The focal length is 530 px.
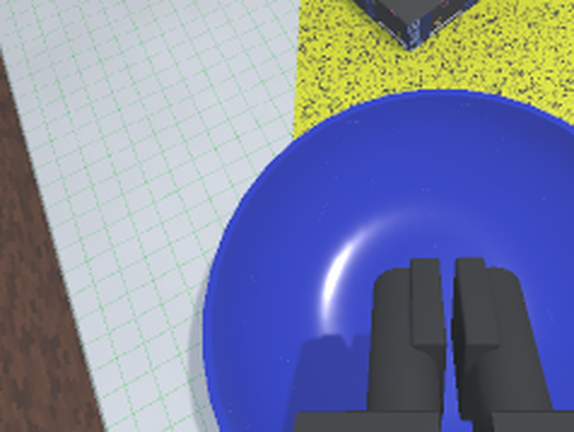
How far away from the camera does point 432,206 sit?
20.9 cm

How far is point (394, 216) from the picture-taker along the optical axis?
0.212 metres

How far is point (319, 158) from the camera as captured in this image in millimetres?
201

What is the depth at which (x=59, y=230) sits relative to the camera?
0.825 feet

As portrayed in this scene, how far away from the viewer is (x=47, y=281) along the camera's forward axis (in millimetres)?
1201

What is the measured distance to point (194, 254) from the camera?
233 mm

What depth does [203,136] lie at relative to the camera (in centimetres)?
25.2

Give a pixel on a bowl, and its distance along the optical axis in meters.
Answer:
[447,208], 0.207 meters

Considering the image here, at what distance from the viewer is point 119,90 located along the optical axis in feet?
0.892
